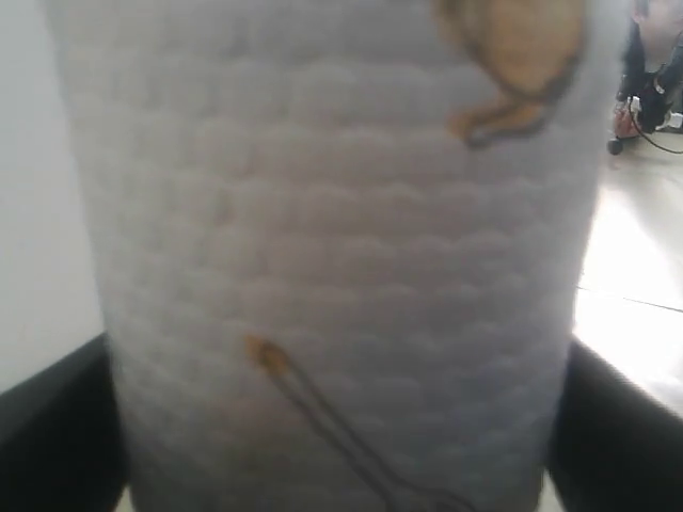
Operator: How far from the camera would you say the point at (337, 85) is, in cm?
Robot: 4.6
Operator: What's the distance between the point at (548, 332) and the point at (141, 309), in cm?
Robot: 5.1
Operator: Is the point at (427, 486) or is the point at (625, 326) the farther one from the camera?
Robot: point at (625, 326)
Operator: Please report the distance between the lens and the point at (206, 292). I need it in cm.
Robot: 5.8
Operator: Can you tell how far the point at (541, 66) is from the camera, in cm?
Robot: 5.0
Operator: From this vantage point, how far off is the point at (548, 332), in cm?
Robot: 6.8
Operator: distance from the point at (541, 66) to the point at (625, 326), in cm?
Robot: 47.9
